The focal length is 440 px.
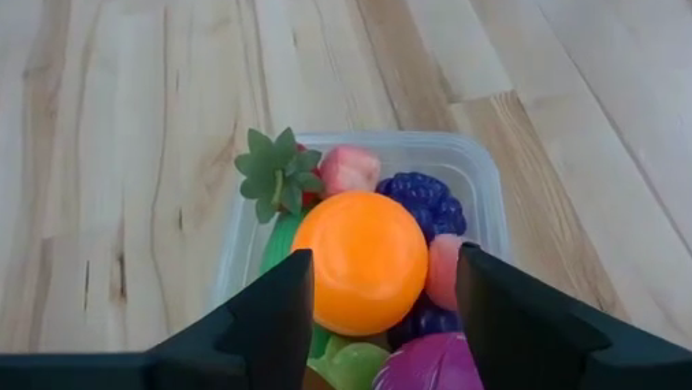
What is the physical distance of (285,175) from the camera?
0.636 feet

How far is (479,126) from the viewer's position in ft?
0.90

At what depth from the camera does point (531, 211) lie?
24.5 centimetres

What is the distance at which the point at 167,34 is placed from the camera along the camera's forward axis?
335mm

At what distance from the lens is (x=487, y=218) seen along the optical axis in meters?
0.19

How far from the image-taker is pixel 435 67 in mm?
297

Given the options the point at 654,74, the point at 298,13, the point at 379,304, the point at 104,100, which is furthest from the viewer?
the point at 298,13

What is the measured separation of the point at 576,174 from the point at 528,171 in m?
0.03

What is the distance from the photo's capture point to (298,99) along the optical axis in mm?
295

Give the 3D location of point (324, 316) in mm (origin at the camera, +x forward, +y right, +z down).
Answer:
(153, -7, 42)

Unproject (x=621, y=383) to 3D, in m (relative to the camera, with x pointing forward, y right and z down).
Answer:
(0.051, 0.032, 0.022)

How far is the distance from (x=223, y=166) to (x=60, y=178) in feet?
0.36

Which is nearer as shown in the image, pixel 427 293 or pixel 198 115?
pixel 427 293

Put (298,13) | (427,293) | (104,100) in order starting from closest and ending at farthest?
1. (427,293)
2. (104,100)
3. (298,13)

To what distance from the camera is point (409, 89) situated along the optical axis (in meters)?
0.29

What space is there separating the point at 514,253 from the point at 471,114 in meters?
0.09

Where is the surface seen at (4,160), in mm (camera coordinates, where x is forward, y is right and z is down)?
(293, -230, -23)

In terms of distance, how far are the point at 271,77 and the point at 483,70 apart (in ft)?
0.47

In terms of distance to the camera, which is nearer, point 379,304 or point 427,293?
point 379,304

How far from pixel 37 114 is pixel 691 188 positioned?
1.372 feet

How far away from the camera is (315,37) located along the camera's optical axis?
320mm

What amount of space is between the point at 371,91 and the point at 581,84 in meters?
0.13

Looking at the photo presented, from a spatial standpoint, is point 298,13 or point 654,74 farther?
point 298,13
